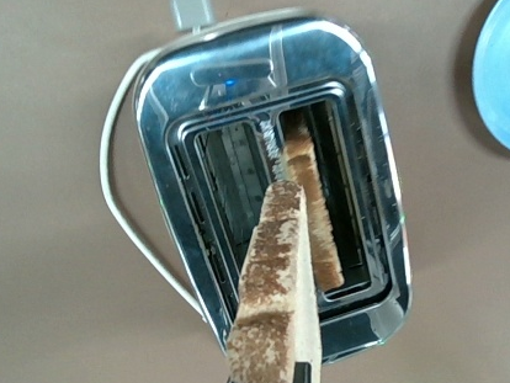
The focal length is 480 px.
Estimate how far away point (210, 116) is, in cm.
28.6
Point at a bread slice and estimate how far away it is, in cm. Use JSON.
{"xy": [299, 155], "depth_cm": 29.2}
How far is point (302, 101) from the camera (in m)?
0.292
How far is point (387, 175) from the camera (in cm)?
31.9
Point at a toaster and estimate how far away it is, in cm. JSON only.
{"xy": [214, 94], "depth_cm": 28.3}
